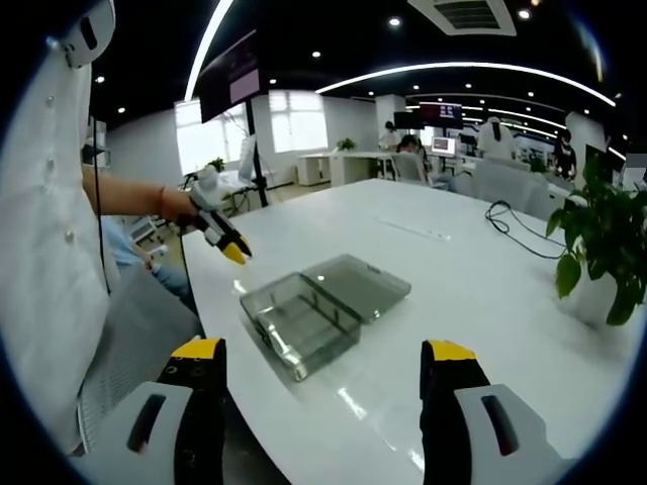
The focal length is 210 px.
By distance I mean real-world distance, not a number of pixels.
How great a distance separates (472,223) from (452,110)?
2287 mm

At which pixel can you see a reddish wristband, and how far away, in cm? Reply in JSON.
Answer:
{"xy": [160, 195], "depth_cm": 31.5}

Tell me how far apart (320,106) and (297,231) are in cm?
582.2

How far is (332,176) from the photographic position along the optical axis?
13.406 feet

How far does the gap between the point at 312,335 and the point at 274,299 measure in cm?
9.9

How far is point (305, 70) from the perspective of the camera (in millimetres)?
3692

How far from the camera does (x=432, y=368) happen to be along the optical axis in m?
0.110

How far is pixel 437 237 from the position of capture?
52.9 cm

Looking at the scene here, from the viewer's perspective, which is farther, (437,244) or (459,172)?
(459,172)

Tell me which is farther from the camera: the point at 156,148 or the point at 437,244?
the point at 156,148

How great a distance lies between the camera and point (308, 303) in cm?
35.8

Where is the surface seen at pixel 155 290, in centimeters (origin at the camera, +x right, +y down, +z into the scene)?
(-27.4, 7.0, 26.3)

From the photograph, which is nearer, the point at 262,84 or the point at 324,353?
the point at 324,353

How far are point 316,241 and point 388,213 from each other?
305 millimetres

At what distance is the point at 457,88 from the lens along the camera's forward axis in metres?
3.537

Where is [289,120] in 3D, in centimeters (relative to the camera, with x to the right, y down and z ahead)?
(-87.5, -323.1, 472.5)

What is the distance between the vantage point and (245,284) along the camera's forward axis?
424 mm

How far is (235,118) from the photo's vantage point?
12.895 feet

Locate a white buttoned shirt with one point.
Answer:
(41, 253)
